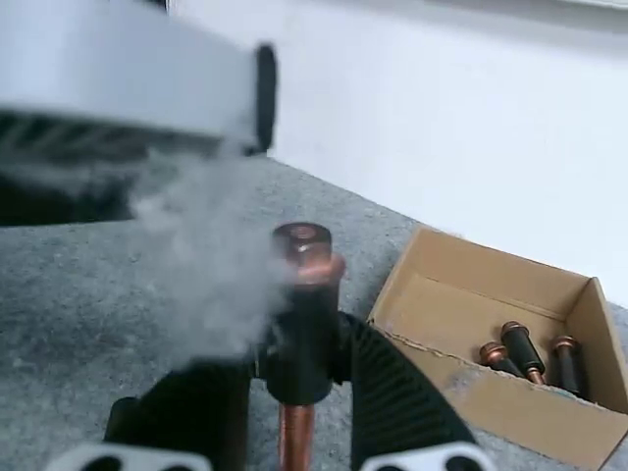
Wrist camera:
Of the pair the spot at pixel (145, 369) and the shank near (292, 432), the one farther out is the spot at pixel (145, 369).
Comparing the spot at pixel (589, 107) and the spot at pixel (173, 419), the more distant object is the spot at pixel (589, 107).
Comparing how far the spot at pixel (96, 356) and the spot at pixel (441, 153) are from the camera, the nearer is the spot at pixel (96, 356).
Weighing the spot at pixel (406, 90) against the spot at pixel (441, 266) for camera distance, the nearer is the spot at pixel (441, 266).
